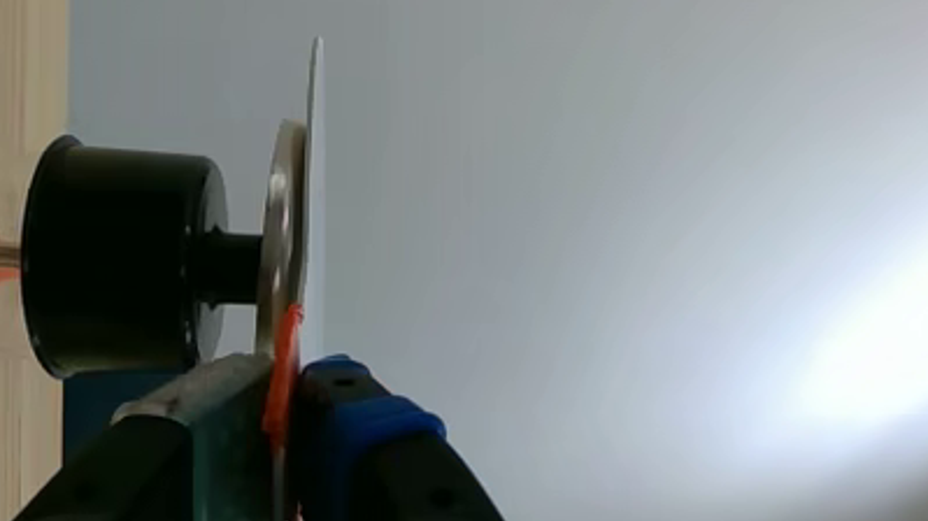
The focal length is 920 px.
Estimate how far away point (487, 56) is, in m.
1.186
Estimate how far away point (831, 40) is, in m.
1.164
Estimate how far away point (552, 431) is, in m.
2.060
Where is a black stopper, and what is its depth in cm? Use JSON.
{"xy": [133, 268], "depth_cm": 13.5}
